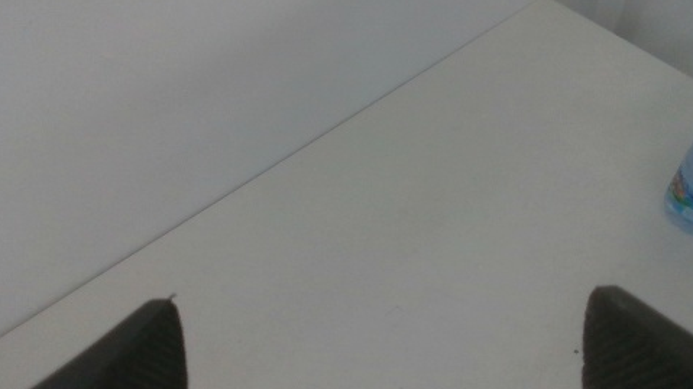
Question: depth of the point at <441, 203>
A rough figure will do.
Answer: 67 centimetres

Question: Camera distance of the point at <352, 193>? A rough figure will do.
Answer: 69 centimetres

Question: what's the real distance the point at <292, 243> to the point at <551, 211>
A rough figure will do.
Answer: 26 centimetres

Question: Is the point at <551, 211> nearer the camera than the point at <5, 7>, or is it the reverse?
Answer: the point at <5, 7>

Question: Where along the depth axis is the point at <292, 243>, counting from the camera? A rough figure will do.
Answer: 66 centimetres

